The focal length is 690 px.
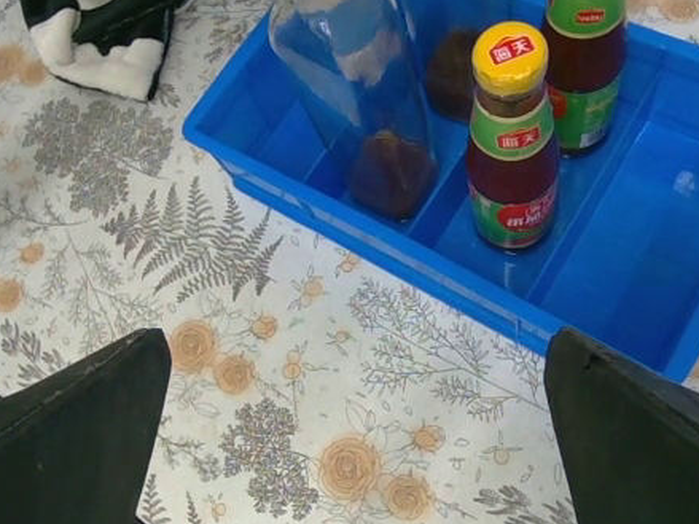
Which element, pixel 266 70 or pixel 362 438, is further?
pixel 266 70

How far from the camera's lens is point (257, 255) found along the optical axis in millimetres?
519

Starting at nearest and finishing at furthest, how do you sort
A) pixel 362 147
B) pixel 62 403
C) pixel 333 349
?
1. pixel 62 403
2. pixel 362 147
3. pixel 333 349

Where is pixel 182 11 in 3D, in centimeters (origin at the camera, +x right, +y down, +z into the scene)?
(-15.2, -22.8, 62.5)

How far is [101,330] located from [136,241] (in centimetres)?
7.5

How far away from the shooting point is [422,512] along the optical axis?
0.428 m

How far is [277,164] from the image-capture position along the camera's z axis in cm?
53.7

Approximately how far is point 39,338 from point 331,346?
237 millimetres

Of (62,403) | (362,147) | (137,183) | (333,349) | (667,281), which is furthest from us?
(137,183)

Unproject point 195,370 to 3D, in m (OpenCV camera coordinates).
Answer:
(-0.111, 0.078, 0.498)

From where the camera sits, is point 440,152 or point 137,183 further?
point 137,183

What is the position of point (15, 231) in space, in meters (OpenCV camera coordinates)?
(-0.282, -0.026, 0.582)

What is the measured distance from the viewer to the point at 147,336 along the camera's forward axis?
0.458ft

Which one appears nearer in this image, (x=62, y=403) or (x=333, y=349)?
(x=62, y=403)

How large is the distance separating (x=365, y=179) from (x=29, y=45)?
1.353 feet

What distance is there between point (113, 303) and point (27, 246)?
0.104m

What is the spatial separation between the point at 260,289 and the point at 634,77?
0.964 ft

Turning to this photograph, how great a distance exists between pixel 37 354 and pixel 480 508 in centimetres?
35.0

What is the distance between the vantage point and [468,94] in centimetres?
48.3

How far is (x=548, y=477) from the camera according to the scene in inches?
16.47

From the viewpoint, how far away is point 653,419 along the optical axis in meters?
0.093

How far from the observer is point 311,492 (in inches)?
17.64

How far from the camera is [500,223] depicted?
1.371 feet
